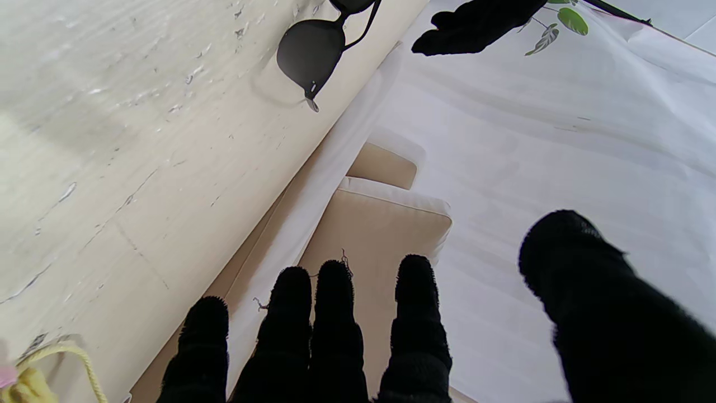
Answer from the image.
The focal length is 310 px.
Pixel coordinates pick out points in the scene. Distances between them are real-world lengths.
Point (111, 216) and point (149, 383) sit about 327 mm from each other.
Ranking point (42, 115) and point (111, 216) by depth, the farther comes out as point (111, 216).
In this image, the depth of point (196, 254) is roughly 343 mm.
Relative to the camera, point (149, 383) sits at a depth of 400 mm.
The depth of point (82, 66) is 132 mm.
